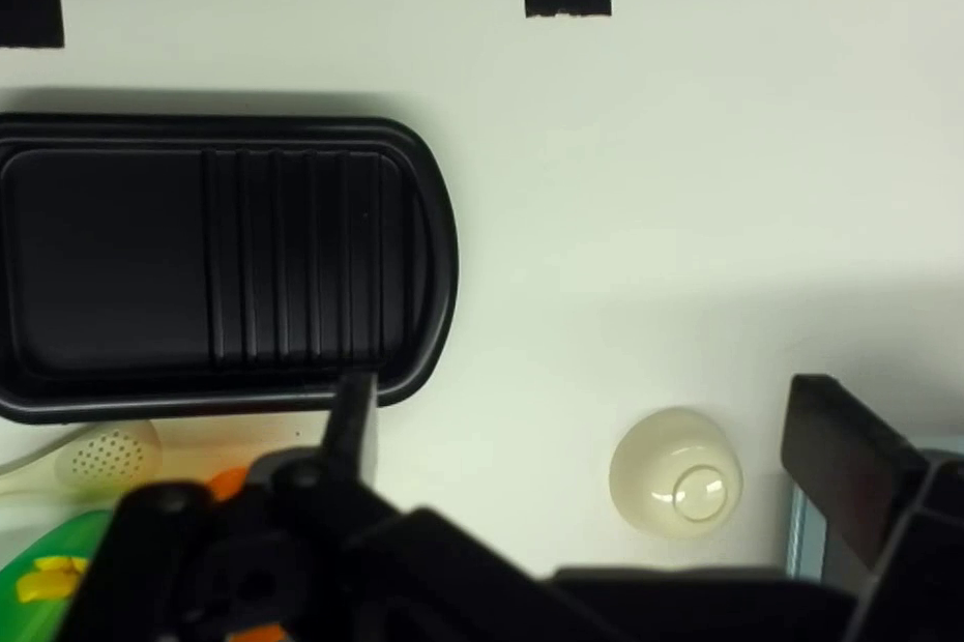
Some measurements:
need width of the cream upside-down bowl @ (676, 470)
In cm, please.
7.8 centimeters
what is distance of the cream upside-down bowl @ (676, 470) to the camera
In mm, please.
444 millimeters
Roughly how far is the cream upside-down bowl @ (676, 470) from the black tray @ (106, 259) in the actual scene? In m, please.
0.339 meters
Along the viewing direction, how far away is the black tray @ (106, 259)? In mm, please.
396 millimeters
